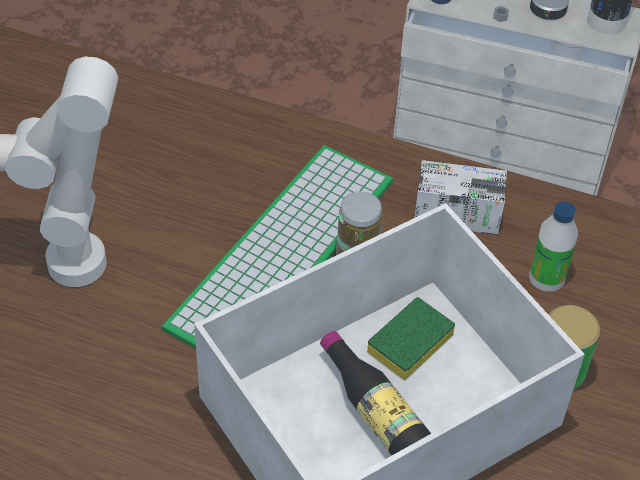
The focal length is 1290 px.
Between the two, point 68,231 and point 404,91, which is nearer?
point 68,231

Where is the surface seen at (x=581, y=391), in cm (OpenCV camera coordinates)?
(36.7, 21.2, 181.5)

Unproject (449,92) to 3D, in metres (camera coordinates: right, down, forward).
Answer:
(0.310, -0.353, 3.102)

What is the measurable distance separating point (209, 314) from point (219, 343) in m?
0.157

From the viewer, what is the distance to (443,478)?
1.668m

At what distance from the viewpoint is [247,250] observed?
6.363ft

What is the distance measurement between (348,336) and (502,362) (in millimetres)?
222

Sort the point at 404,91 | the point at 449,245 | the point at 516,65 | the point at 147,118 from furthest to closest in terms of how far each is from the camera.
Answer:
the point at 404,91 → the point at 516,65 → the point at 147,118 → the point at 449,245

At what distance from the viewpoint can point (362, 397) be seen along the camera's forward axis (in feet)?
5.692

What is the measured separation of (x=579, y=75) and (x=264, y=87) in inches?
38.24

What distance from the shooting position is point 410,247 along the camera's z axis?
182.1 cm

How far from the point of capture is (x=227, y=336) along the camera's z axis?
5.617 feet

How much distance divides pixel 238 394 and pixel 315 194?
0.488 meters

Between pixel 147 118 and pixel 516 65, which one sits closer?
pixel 147 118

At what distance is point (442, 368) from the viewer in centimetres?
183.0

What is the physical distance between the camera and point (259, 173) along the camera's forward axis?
2063 mm

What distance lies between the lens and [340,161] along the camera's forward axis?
2.062 m
